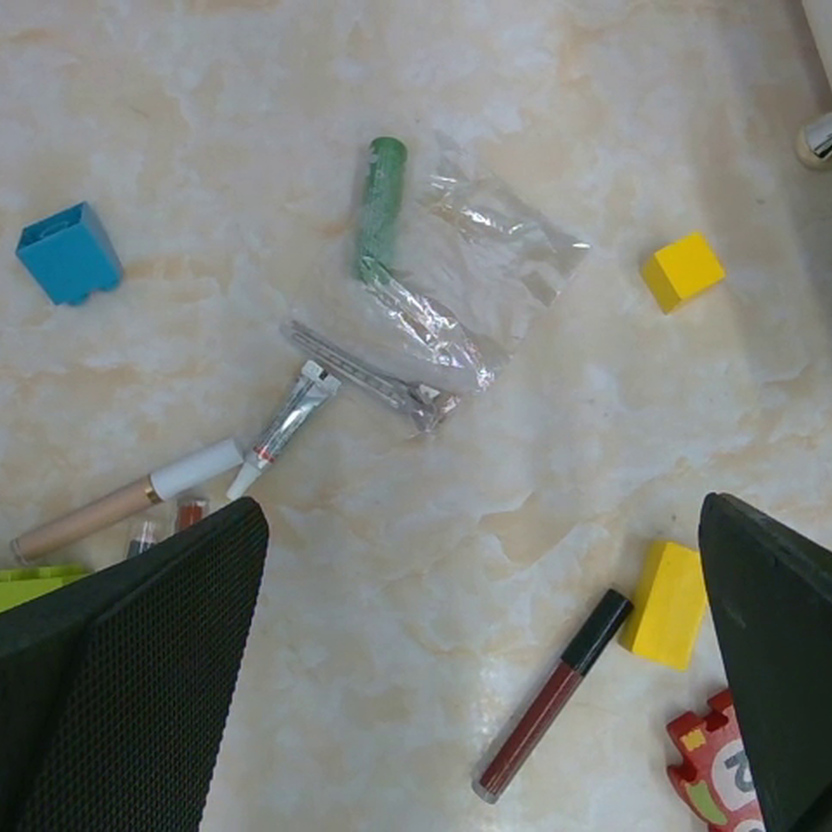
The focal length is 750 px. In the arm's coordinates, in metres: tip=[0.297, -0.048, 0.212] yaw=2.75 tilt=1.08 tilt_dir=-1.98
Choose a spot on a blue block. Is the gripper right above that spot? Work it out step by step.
Blue block: pixel (63, 250)
Spot straight below the gripper: (462, 549)
Offset right in the picture ≈ -0.177 m
Offset up in the picture ≈ 0.126 m
Picture right, in the arm's axes = (cos(yaw), sin(yaw)) = (cos(2.75), sin(2.75)) = (-0.924, 0.382)
Picture up, in the arm's axes = (-sin(yaw), cos(yaw)) = (-0.382, -0.924)
Move = offset right × picture right + offset up × picture up = -0.177 × (-0.924, 0.382) + 0.126 × (-0.382, -0.924) = (0.115, -0.184) m
Target = tip + move = (0.297, -0.048) + (0.115, -0.184) = (0.412, -0.232) m
Distance to move = √(0.115² + (-0.184)²) = 0.217 m
Lined up (within 0.02 m)? 0.217 ≥ 0.02, so no
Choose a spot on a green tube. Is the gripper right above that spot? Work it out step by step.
Green tube: pixel (385, 151)
Spot straight below the gripper: (462, 549)
Offset right in the picture ≈ -0.039 m
Offset up in the picture ≈ 0.183 m
Picture right, in the arm's axes = (cos(yaw), sin(yaw)) = (cos(2.75), sin(2.75)) = (-0.924, 0.382)
Picture up, in the arm's axes = (-sin(yaw), cos(yaw)) = (-0.382, -0.924)
Move = offset right × picture right + offset up × picture up = -0.039 × (-0.924, 0.382) + 0.183 × (-0.382, -0.924) = (-0.034, -0.184) m
Target = tip + move = (0.297, -0.048) + (-0.034, -0.184) = (0.263, -0.232) m
Distance to move = √((-0.034)² + (-0.184)²) = 0.187 m
Lined up (within 0.02 m)? 0.187 ≥ 0.02, so no
